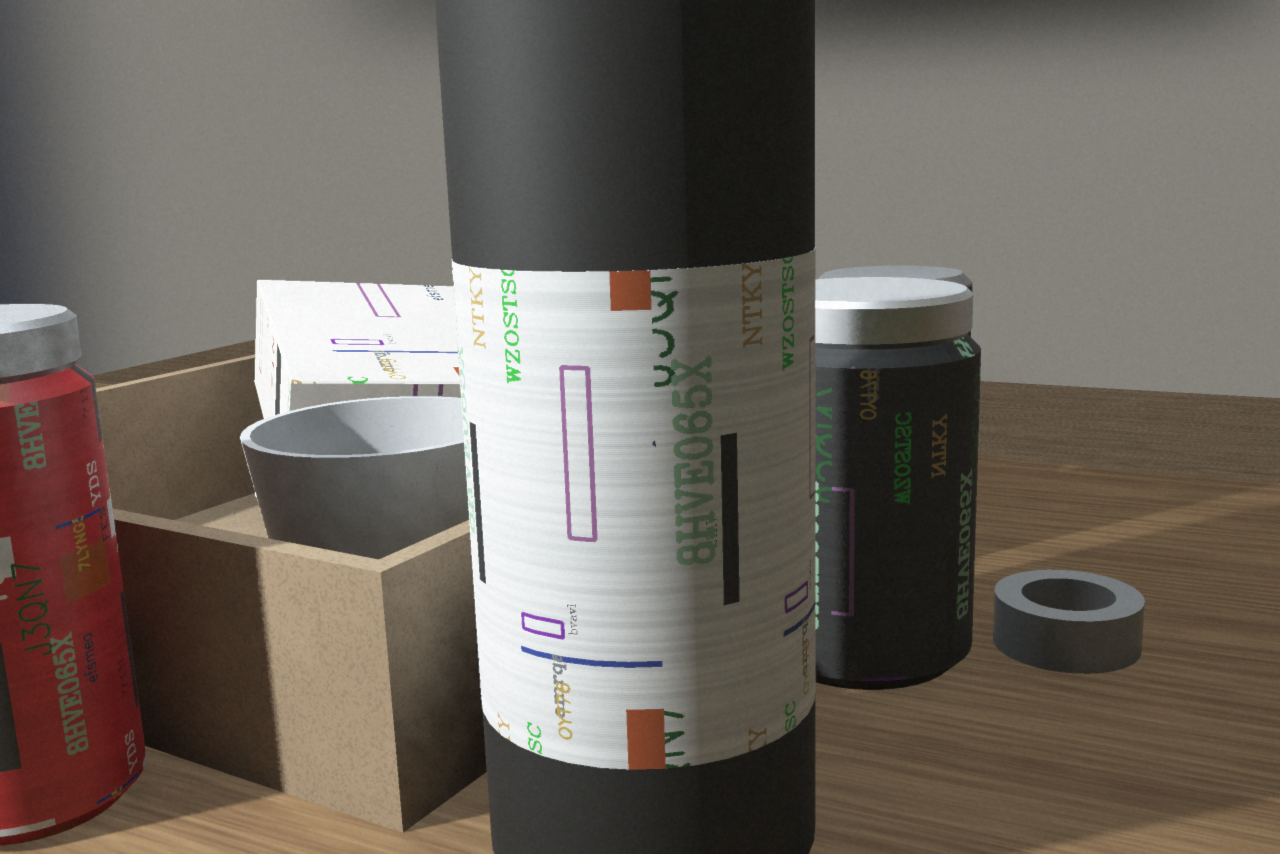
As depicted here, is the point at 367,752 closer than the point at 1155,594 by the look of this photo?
Yes

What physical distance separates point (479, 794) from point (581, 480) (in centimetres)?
13.0

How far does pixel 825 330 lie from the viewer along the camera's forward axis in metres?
0.39

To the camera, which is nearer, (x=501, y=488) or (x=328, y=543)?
(x=501, y=488)

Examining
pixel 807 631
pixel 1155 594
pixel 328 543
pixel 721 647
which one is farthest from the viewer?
pixel 1155 594

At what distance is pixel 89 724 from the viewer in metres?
0.34

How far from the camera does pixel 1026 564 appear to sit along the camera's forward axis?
525 mm

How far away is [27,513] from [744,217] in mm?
199

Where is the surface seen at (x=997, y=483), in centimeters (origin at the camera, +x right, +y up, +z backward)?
(18.6, -2.9, -64.4)

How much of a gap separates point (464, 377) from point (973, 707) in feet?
0.69

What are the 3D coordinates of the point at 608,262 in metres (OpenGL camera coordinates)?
(-0.007, 0.034, -0.259)

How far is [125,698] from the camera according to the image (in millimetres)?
352

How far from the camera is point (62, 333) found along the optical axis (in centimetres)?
32.7

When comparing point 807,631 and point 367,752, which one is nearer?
point 807,631

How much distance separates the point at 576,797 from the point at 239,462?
415 millimetres

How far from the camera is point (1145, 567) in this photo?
20.33 inches

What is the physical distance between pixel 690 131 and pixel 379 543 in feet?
0.61

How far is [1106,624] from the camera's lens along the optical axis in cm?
41.5

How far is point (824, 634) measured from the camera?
1.334ft

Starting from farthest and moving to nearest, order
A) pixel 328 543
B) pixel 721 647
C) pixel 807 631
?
pixel 328 543, pixel 807 631, pixel 721 647

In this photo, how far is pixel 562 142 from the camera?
10.06 inches

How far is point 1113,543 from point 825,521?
213 millimetres

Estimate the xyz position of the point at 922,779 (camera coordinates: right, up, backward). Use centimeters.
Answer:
(8.1, -10.1, -35.5)
